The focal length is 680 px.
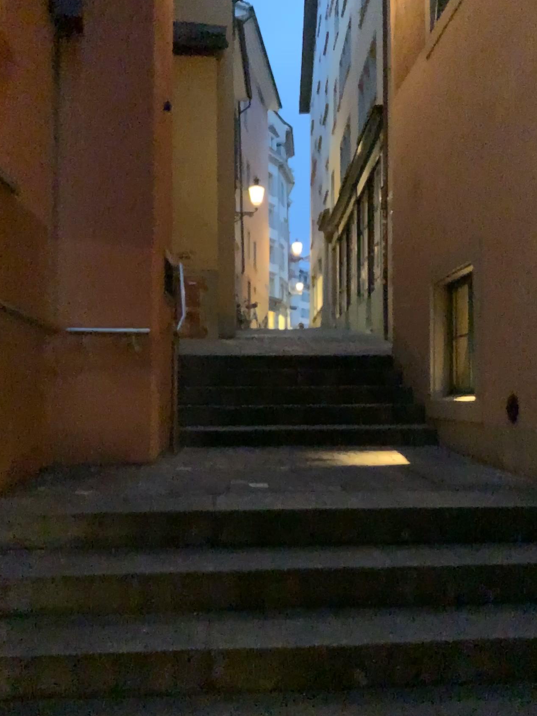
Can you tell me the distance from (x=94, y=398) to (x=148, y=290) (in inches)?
29.8

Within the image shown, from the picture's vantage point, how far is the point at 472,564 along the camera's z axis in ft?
8.84

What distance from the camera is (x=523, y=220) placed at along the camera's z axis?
147 inches

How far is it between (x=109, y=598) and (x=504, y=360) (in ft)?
8.60

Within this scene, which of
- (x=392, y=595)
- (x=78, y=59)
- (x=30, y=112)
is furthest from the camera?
(x=78, y=59)

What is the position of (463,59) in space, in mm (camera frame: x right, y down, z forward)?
(1352, -2081, 4725)

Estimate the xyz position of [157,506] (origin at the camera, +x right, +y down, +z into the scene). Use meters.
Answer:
(-0.48, 0.64, 2.92)

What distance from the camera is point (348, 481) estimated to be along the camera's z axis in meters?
3.51

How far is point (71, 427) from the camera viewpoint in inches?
166

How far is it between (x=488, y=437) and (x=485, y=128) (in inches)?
76.9

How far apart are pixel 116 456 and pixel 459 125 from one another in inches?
127

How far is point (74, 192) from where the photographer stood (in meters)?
4.28

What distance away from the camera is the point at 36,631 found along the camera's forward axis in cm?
231

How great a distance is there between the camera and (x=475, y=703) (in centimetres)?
212

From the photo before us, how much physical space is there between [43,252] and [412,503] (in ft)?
8.66

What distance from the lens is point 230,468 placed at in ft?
12.6

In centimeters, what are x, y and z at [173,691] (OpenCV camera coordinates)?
(-30, 106, 216)

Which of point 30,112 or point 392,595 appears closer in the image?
point 392,595

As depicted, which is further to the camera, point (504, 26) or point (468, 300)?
point (468, 300)

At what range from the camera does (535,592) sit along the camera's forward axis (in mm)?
2619

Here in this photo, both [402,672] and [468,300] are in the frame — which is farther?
[468,300]

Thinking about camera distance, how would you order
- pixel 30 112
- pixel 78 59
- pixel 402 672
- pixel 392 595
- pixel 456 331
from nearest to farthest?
pixel 402 672 < pixel 392 595 < pixel 30 112 < pixel 78 59 < pixel 456 331

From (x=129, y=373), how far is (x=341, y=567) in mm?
2141
